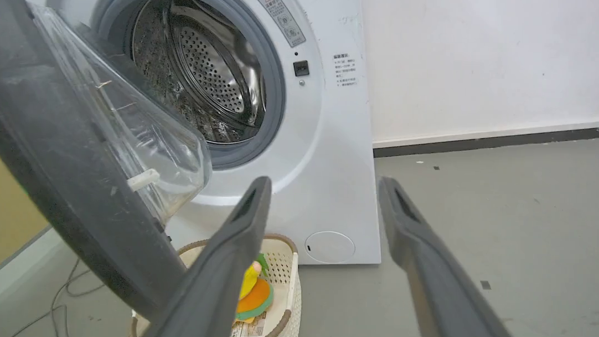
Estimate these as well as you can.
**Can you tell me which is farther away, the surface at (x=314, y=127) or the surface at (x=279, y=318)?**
The surface at (x=279, y=318).

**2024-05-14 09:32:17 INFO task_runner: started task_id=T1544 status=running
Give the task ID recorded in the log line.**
The task ID is T1544.

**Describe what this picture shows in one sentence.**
A two-fingered gripper is in front of a white front-loading washing machine with its door open, with a light-coloured basket holding colourful items on the grey floor below.

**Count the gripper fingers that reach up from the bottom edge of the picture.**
There are two gripper fingers.

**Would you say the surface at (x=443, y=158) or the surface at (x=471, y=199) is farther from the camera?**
The surface at (x=443, y=158).

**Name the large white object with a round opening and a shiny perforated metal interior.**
It is a front-loading washing machine.

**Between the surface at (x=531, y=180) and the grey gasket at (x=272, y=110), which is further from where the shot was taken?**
The surface at (x=531, y=180).

